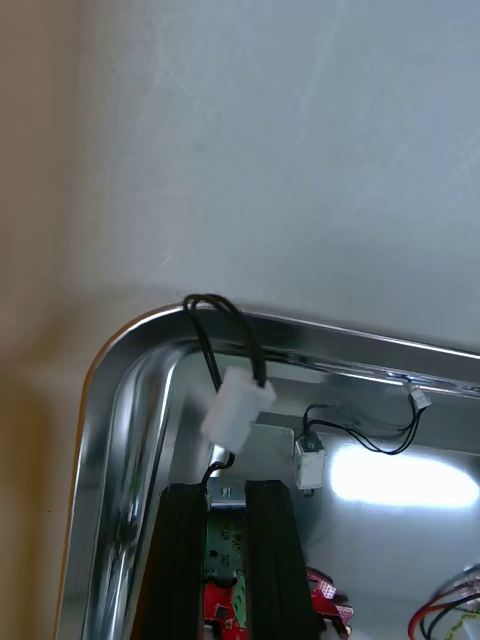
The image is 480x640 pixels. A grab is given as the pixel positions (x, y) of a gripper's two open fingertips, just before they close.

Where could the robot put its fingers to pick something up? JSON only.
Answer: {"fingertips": [[269, 456], [342, 452]]}

